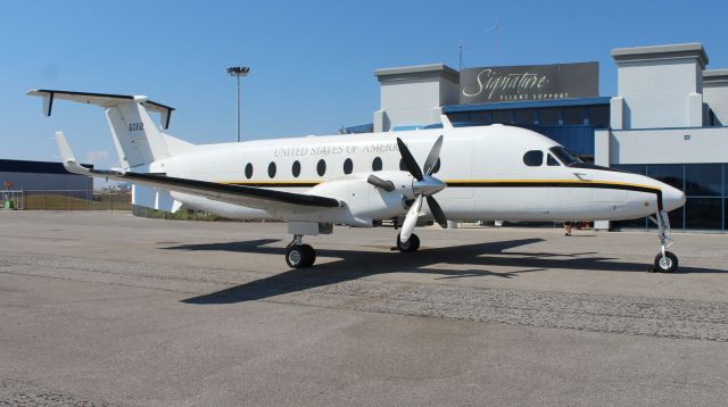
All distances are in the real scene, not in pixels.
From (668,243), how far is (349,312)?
8.33 metres

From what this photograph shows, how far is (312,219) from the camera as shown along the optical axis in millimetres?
14719

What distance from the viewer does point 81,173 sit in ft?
43.5

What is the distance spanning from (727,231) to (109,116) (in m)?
28.8

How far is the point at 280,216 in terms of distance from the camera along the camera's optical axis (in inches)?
595

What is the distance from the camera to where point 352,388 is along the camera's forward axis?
5.80 metres

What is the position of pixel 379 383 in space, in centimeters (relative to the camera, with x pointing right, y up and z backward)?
(16, -183, -593)

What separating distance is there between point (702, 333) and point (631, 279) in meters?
4.99

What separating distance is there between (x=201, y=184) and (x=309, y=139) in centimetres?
534

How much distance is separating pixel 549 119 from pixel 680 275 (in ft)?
93.7

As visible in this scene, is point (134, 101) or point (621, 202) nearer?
point (621, 202)

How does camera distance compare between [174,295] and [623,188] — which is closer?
[174,295]

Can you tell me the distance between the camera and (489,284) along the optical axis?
11938mm

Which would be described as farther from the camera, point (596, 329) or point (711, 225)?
point (711, 225)

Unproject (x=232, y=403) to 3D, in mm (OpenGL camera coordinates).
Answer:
(-1219, -1852, -5414)

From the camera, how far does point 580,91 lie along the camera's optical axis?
4116cm

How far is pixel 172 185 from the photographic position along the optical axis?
13.3 m

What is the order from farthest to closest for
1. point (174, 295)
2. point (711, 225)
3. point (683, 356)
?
point (711, 225) > point (174, 295) > point (683, 356)

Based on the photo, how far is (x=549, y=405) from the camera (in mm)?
5270

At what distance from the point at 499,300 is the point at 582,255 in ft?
28.1

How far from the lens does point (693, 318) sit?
868 centimetres

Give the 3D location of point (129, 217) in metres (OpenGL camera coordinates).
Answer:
(-17.98, -1.09, -44.69)

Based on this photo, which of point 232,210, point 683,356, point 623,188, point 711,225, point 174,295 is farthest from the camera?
point 711,225
